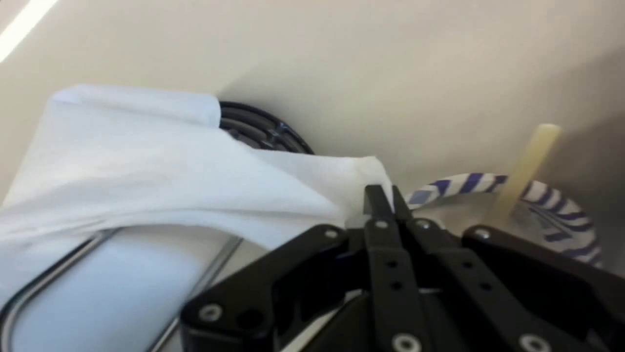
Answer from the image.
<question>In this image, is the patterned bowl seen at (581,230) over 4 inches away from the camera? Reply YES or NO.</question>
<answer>YES</answer>
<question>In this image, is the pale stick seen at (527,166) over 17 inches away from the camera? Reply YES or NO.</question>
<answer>NO</answer>
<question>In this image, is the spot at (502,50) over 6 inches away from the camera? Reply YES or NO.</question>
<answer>YES</answer>
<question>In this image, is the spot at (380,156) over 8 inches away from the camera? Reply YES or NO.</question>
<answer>YES</answer>
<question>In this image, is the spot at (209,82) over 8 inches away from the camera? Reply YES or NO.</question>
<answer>YES</answer>
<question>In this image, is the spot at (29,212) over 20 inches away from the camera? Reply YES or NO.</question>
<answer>NO</answer>
